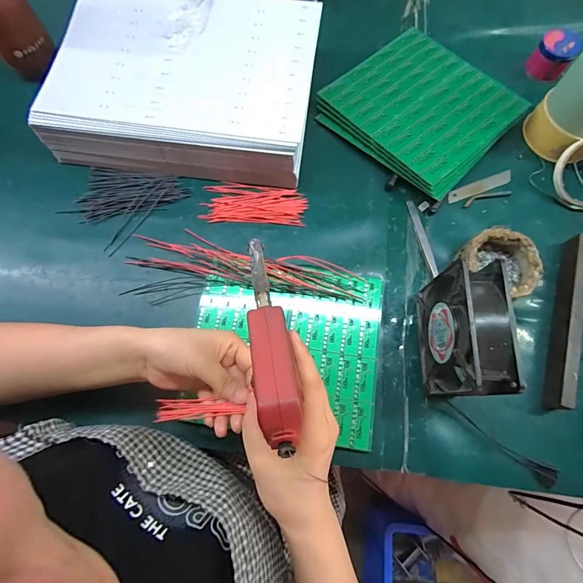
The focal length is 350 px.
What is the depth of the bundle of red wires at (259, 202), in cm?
46.3
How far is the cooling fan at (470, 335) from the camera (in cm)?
35.6
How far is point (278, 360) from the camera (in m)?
0.25
